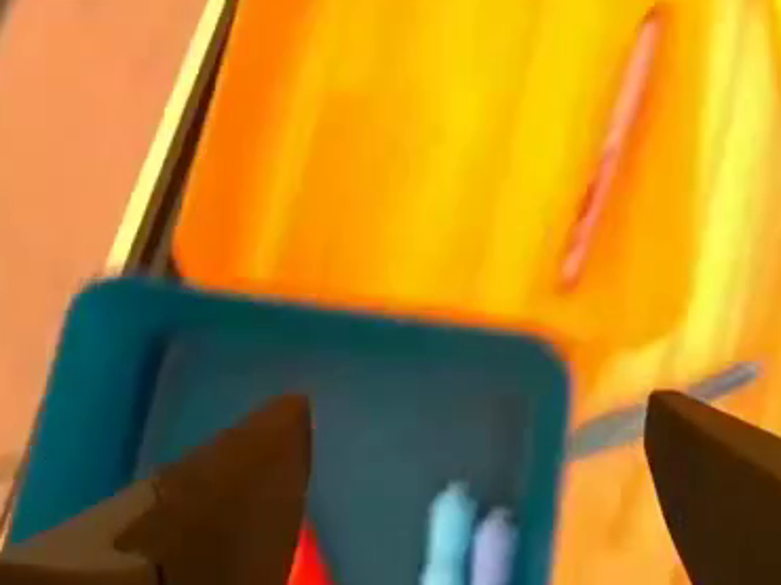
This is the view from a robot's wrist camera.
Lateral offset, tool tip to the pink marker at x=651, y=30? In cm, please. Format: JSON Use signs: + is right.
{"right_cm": 9.7}
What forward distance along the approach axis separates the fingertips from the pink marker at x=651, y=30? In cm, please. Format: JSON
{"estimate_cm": 25.3}
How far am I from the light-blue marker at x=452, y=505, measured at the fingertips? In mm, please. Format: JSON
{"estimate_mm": 180}
